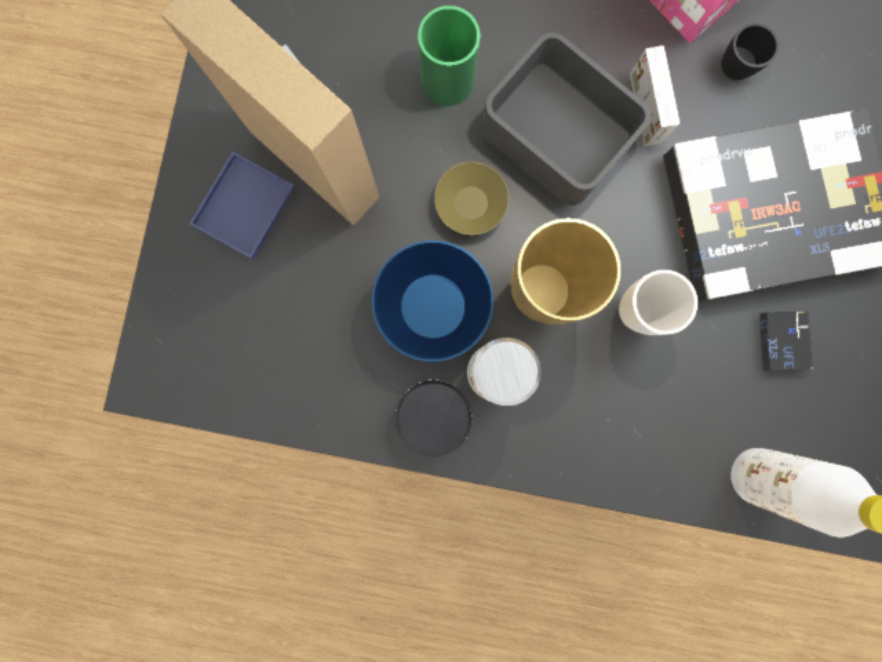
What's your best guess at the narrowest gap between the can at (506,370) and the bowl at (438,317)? Around 0.7 centimeters.
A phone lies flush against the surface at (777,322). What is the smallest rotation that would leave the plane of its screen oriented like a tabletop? Around 0°.
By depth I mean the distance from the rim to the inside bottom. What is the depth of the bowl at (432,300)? Around 5.4 centimeters.
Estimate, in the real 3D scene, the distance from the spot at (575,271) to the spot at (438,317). Around 16.5 centimeters.
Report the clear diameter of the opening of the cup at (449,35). Around 5.9 centimeters.
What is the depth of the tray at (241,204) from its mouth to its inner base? Around 0.8 centimeters.
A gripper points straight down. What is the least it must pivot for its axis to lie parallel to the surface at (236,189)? Around 90°.
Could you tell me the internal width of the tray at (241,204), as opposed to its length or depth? Around 7.8 centimeters.
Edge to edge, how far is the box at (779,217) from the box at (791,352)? Around 2.7 centimeters.
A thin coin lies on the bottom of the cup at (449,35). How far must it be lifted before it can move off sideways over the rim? Around 8.9 centimeters.
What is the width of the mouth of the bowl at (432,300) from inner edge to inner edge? Around 12.8 centimeters.
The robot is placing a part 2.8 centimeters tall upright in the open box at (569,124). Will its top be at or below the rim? Yes.
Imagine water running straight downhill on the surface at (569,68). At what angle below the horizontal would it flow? Around 90°.
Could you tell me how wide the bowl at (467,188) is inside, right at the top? Around 8.4 centimeters.
